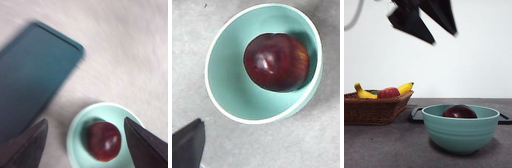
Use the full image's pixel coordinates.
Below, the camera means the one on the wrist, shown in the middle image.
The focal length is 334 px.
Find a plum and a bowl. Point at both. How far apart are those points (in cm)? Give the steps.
Plum: pixel (275, 62), depth ≈ 30.6 cm
Bowl: pixel (231, 87), depth ≈ 33.4 cm
Offset in the image plane ≈ 5.3 cm
Depth offset = 33.4 - 30.6 = 2.8 cm
Distance = √(offset in the image plane² + depth offset²) = √(5.3² + 2.8²) = 6.0 cm
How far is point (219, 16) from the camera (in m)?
0.422
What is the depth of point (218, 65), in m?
0.332
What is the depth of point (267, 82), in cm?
31.2
